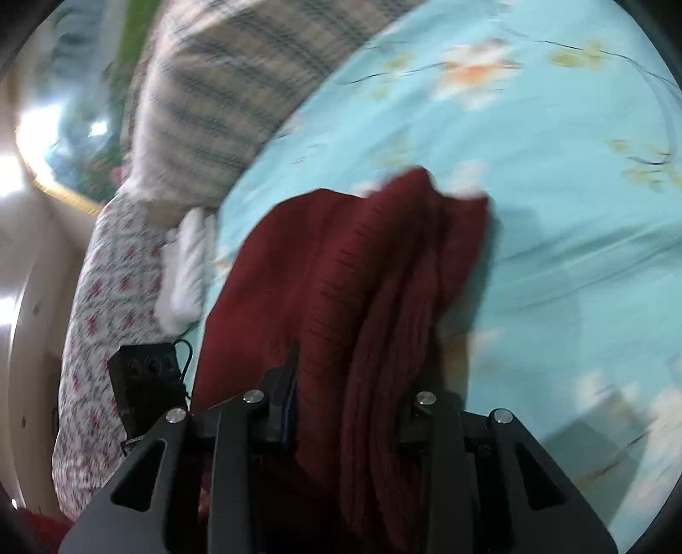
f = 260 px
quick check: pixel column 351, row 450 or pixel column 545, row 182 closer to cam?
pixel column 351, row 450
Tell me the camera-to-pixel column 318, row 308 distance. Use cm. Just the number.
9.9
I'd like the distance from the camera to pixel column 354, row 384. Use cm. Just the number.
9.0
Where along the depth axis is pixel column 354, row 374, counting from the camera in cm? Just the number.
9.2
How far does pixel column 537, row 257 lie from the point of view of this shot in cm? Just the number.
10.4
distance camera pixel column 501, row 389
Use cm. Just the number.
9.8
